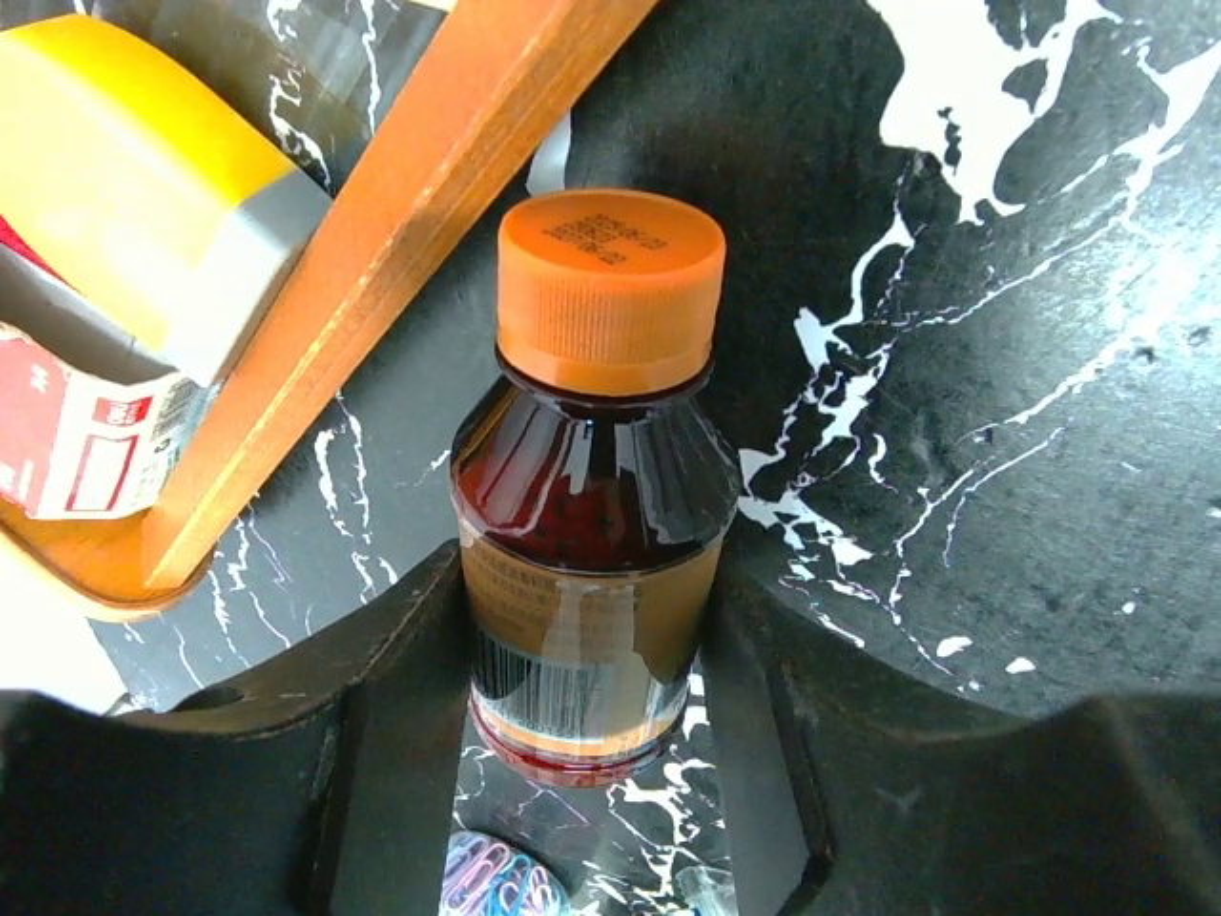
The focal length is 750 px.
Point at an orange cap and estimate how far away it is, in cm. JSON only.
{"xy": [607, 271], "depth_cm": 8.3}
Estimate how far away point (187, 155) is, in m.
0.113
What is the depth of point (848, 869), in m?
0.064
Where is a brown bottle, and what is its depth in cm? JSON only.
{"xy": [592, 468], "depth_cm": 9.7}
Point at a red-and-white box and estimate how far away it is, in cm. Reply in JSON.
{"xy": [100, 418], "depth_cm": 14.4}
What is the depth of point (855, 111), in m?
0.094
